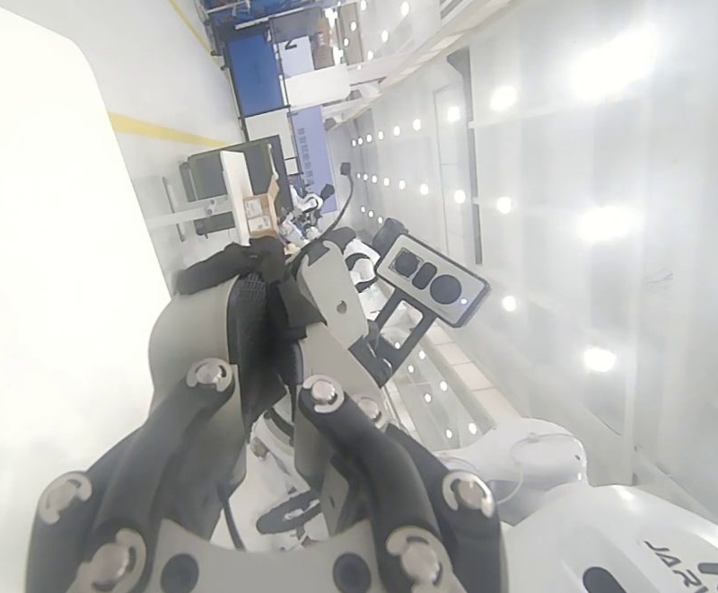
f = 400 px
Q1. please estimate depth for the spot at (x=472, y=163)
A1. 637.8 centimetres

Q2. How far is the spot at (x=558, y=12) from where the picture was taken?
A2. 484.2 centimetres

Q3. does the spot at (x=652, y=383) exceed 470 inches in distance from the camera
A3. nope

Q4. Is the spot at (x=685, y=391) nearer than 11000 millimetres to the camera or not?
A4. yep

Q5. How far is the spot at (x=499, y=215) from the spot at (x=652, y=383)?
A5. 257.3 centimetres

